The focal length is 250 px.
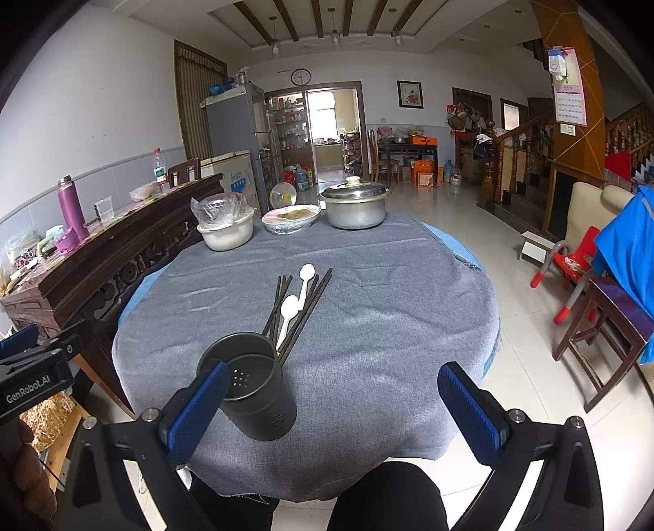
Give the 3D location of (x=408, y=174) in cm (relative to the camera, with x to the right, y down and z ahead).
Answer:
(142.9, -209.6, 415.1)

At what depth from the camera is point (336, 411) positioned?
0.27 m

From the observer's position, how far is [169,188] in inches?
39.44

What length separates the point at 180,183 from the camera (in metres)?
1.41

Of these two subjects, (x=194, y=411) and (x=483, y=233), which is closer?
(x=194, y=411)

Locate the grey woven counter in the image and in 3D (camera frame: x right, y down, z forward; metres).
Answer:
(393, 311), at (0.101, 0.038, 0.406)

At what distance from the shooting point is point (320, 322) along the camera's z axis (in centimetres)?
40.1

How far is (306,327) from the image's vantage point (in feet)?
1.30

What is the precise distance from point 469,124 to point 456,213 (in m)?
3.06

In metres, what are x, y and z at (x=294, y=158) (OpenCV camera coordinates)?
(-0.704, -2.510, 4.365)

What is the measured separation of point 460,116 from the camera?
11.986ft

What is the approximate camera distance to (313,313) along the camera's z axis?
1.386 feet

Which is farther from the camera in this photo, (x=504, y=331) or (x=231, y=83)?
(x=231, y=83)

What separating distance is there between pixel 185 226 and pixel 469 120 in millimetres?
5488

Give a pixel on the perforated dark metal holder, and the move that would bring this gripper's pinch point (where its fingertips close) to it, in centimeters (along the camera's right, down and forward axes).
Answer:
(251, 386), offset (-6.8, 4.7, 6.5)

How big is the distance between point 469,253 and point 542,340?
956 millimetres

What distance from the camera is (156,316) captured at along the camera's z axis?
45.2 centimetres

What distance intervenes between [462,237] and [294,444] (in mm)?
2285

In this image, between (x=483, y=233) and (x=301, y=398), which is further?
(x=483, y=233)
